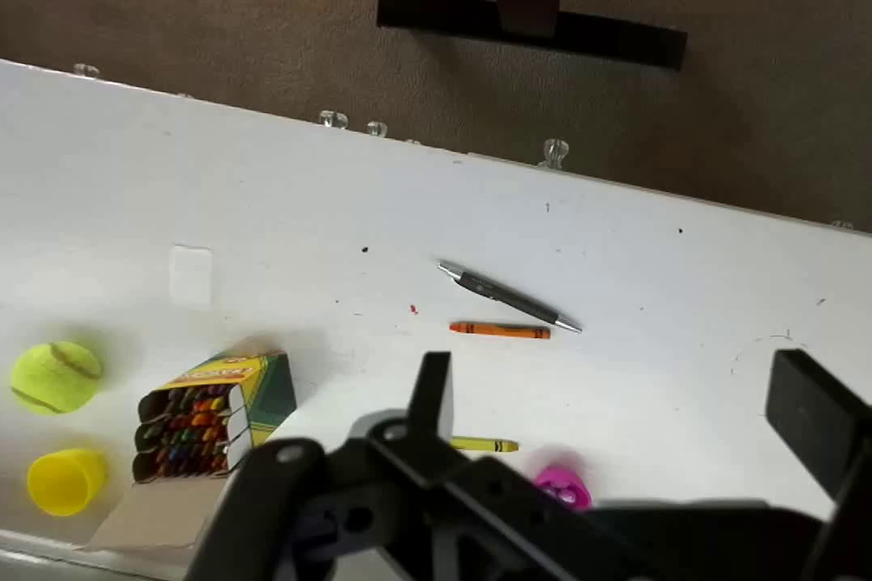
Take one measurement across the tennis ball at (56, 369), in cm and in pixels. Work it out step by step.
Actual size ≈ 6.2 cm
Edge pixels: (56, 342), (56, 413)
Size in pixels = 413 - 342 = 71 px
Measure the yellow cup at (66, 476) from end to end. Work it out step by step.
Actual size ≈ 6.2 cm
Edge pixels: (66, 449), (66, 516)
Size in pixels = 516 - 449 = 67 px
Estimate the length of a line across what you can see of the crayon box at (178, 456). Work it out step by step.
Actual size ≈ 17.5 cm
Edge pixels: (109, 549), (252, 357)
Size in pixels = √((252 - 109)² + (549 - 357)²) = 239 px
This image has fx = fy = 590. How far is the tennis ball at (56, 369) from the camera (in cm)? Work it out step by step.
Distance from the camera = focal length × actual size / size in pixels = 590 × 6.2 / 71 = 51.5 cm
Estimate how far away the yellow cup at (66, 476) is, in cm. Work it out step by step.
Distance from the camera = focal length × actual size / size in pixels = 590 × 6.2 / 67 = 54.6 cm
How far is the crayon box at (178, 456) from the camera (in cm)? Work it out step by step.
Distance from the camera = focal length × actual size / size in pixels = 590 × 17.5 / 239 = 43.2 cm
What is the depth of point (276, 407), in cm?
51.6
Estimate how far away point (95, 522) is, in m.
0.591
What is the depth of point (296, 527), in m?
0.090
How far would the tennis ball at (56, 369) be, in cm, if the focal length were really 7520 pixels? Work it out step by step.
Distance from the camera = focal length × actual size / size in pixels = 7520 × 6.2 / 71 = 656.7 cm
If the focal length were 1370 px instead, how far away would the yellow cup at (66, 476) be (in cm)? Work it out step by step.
Distance from the camera = focal length × actual size / size in pixels = 1370 × 6.2 / 67 = 126.8 cm
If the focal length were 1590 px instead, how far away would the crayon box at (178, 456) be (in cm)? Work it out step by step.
Distance from the camera = focal length × actual size / size in pixels = 1590 × 17.5 / 239 = 116.4 cm
